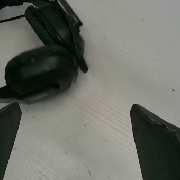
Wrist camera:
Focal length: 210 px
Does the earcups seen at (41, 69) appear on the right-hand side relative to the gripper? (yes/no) no
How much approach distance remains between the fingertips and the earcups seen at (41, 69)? 7.4 centimetres
